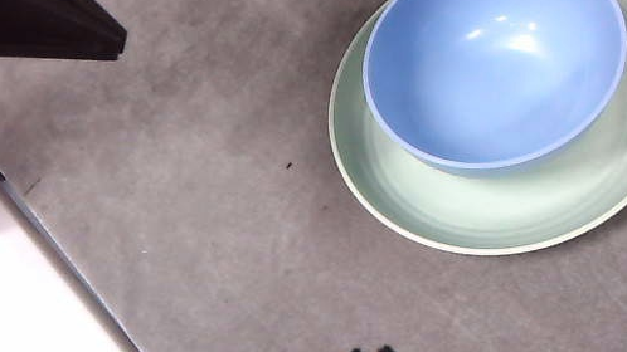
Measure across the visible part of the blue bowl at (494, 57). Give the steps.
Real size ≈ 13.6 cm
Opposite edges: (368, 99), (623, 15)
Size in the image = √((623 - 368)² + (99 - 15)²) = 268 px
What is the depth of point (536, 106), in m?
0.338
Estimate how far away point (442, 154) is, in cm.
33.7
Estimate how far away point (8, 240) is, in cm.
42.2
